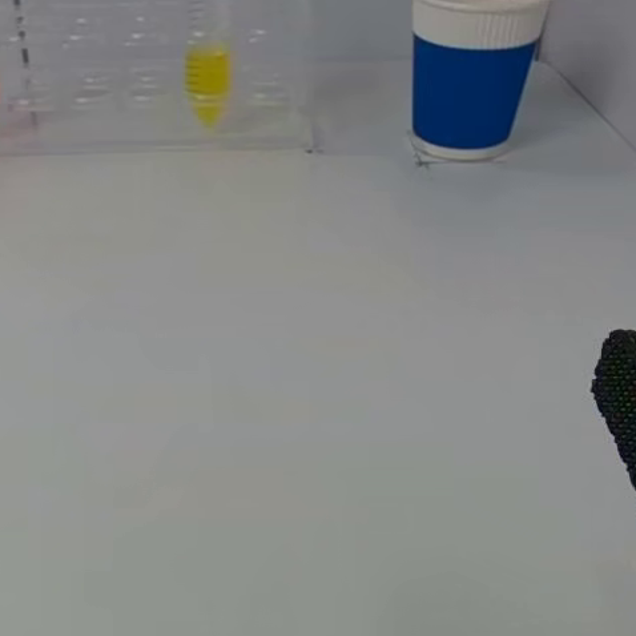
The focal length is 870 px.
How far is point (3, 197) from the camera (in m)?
0.501
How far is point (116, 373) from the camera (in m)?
0.365
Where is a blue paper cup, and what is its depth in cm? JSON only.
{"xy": [479, 9], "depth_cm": 45.6}
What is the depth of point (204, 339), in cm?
38.3
